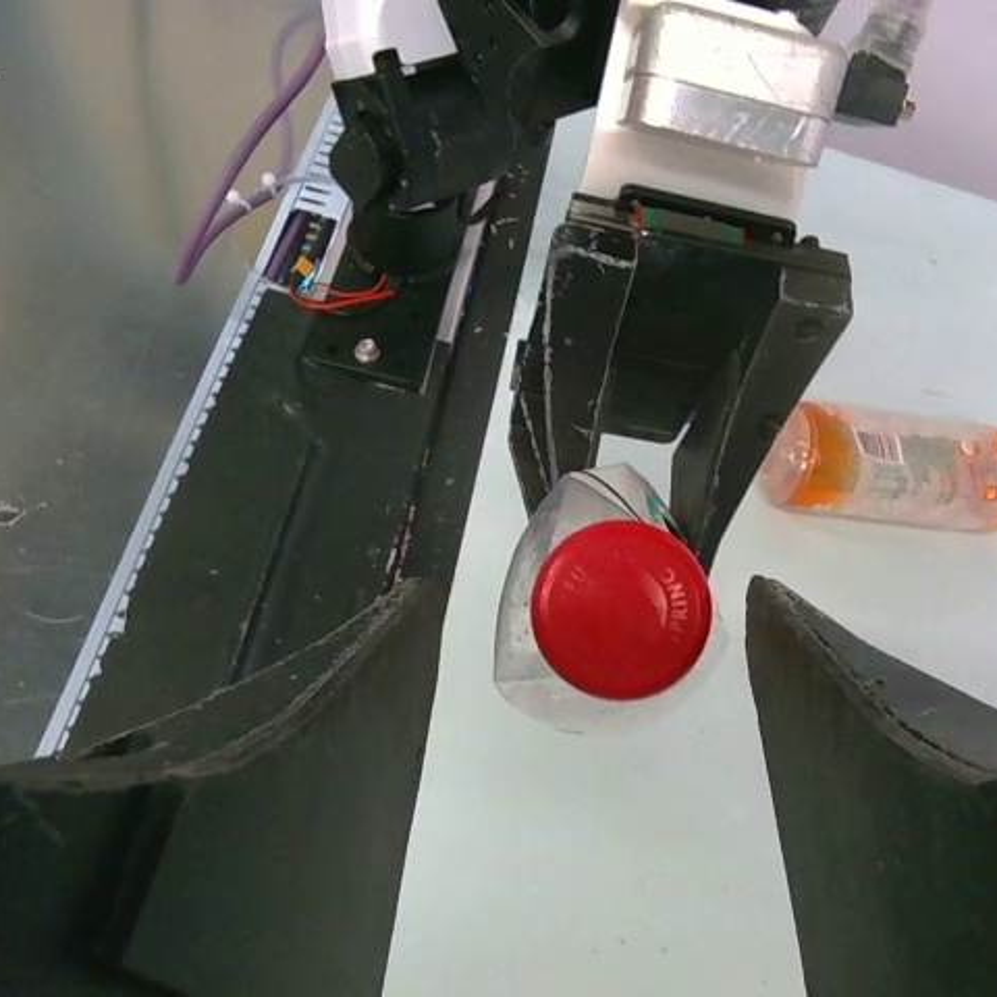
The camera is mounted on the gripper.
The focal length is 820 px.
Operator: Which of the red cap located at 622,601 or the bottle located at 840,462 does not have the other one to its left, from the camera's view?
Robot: the red cap
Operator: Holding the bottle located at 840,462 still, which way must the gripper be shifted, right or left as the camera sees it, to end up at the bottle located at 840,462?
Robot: right
